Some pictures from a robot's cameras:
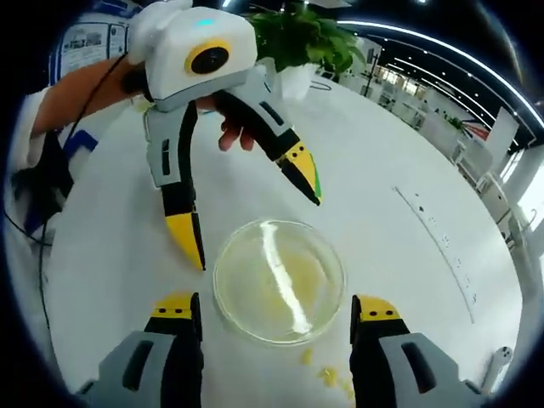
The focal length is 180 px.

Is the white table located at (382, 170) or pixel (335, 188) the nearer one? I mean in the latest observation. Pixel (335, 188)
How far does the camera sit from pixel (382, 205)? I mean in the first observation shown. 8.8 inches
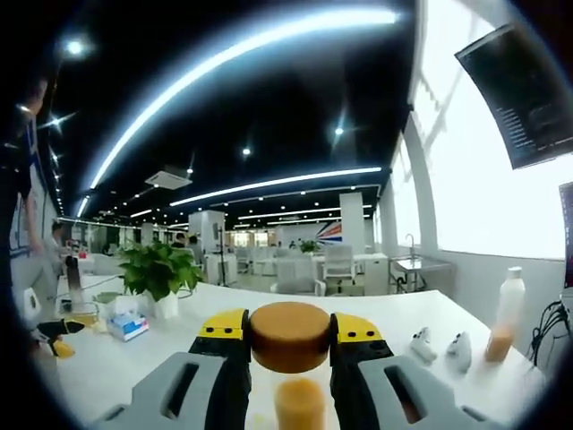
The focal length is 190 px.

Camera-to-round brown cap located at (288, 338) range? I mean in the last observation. 3.0 inches
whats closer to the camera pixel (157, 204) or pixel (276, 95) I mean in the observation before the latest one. Pixel (157, 204)
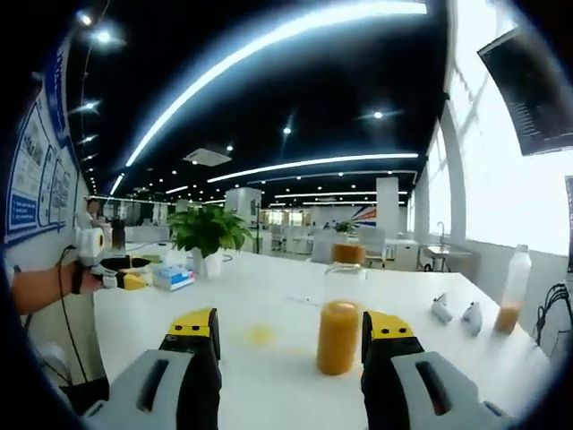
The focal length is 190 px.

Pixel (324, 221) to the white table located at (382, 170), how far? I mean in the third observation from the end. 7.4 inches
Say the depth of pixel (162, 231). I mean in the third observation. 71.7 inches
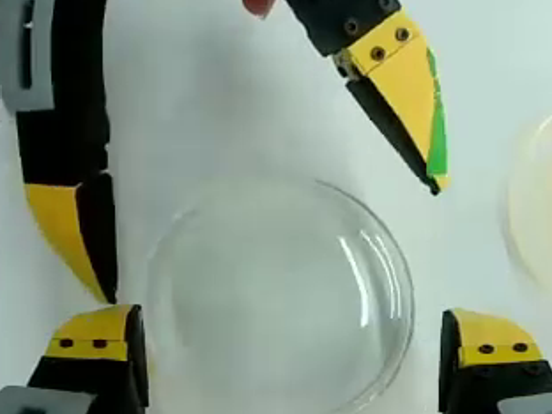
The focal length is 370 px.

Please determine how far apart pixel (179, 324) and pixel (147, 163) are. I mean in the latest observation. 3.1 inches
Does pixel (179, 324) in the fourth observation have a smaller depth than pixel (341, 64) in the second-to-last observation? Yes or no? Yes
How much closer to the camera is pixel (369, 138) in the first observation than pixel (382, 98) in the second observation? 66.9 inches
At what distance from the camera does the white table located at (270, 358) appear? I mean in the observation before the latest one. 11.1 inches
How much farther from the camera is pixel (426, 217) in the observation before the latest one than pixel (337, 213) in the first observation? 131.3 inches
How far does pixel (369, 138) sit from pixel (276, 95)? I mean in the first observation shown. 11.7 inches
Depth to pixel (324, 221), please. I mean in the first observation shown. 7.6 inches
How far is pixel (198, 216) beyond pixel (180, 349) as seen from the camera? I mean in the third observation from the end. 172.3 inches
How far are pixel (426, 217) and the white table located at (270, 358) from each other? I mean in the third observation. 174.6 inches
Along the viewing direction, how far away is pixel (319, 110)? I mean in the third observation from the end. 94.6 inches
